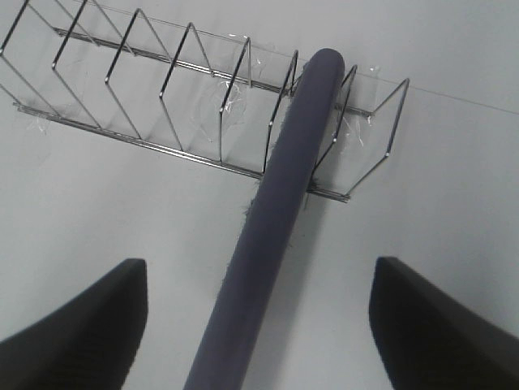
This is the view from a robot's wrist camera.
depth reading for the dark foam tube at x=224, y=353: 0.209 metres
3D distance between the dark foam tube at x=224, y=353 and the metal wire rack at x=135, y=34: 0.304 metres
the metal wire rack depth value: 0.387 metres
